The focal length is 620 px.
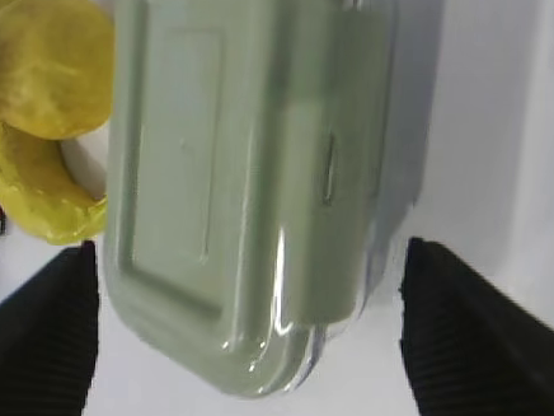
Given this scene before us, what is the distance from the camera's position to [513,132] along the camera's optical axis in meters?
0.186

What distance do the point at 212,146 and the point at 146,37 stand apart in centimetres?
4.9

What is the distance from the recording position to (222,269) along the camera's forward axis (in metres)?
0.184

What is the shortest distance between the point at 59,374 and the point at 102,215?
23.0cm

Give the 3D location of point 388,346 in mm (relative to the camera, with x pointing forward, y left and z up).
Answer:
(228, -39, -48)

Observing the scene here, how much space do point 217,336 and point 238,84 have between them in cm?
7.4

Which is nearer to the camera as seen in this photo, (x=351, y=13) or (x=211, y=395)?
(x=351, y=13)

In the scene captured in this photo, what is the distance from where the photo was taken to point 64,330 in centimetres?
9.9

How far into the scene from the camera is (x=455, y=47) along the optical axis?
0.194m

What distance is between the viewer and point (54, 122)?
11.59 inches

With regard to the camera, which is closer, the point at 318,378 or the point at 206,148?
the point at 206,148

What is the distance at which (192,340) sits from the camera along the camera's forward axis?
0.196m

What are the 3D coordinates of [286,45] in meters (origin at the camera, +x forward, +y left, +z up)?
(0.159, -0.003, 0.042)

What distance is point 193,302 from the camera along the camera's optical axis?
0.641ft

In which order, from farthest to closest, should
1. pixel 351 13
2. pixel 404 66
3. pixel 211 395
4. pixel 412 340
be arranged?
1. pixel 211 395
2. pixel 404 66
3. pixel 351 13
4. pixel 412 340

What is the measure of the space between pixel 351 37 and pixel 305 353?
8.7cm

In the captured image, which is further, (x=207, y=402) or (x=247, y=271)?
(x=207, y=402)

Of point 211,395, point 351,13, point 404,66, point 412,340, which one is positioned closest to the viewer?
point 412,340

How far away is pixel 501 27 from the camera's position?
0.603 ft

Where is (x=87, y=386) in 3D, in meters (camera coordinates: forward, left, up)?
(0.111, 0.033, -0.031)

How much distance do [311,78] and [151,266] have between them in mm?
90

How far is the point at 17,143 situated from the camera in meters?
0.345
